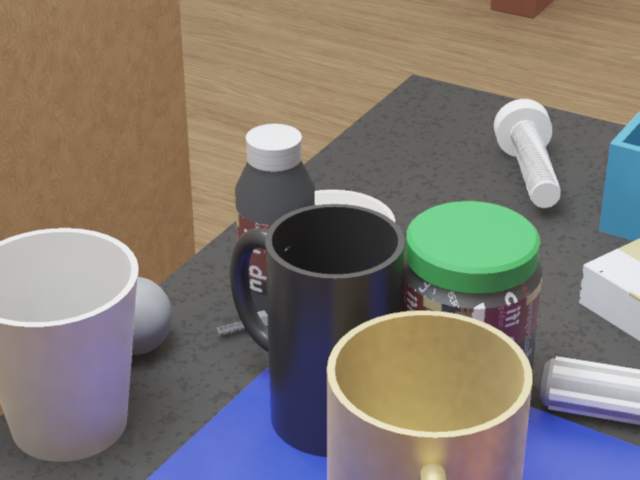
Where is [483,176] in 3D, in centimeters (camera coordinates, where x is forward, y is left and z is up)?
(90.3, -11.0, 4.3)

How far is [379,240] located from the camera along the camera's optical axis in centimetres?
66.0

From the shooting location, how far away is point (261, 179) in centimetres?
72.7

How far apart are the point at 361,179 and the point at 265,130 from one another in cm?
17.6

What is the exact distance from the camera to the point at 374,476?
1.804 feet

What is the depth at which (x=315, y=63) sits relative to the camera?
285.4 centimetres

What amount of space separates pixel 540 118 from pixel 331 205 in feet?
0.964

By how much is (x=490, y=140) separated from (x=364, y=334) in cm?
38.5

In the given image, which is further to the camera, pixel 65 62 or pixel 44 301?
pixel 65 62

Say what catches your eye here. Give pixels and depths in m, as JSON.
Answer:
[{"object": "mug", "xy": [315, 303], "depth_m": 0.617}, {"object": "cup", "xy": [67, 358], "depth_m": 0.620}]

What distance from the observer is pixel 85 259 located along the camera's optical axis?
2.222ft

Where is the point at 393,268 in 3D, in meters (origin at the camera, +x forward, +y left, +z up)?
(0.622, -0.034, -0.013)

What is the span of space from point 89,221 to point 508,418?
2.087 feet

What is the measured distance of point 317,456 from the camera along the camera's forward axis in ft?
2.185

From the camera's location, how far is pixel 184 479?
65.2 centimetres

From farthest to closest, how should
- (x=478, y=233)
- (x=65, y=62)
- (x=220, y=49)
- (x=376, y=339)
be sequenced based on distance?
(x=220, y=49) > (x=65, y=62) > (x=478, y=233) > (x=376, y=339)

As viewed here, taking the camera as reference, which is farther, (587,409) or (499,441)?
(587,409)

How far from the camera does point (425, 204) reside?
87.2cm
